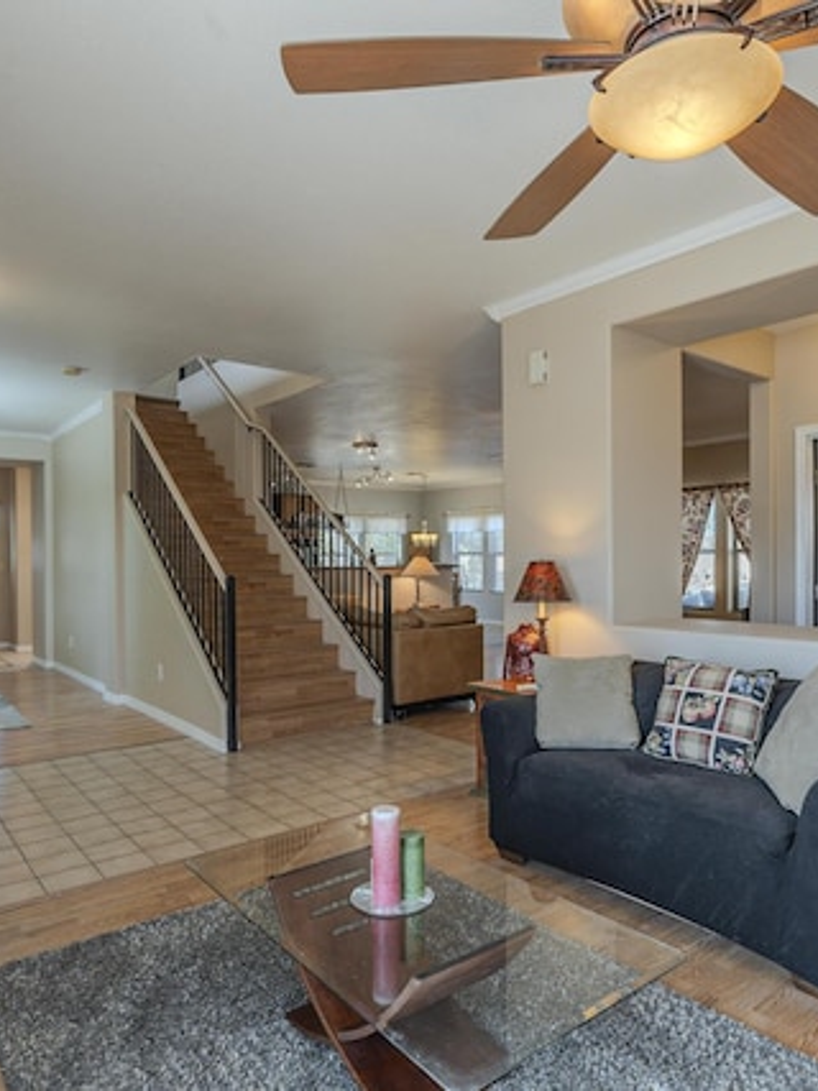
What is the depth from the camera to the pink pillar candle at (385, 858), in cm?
202.1
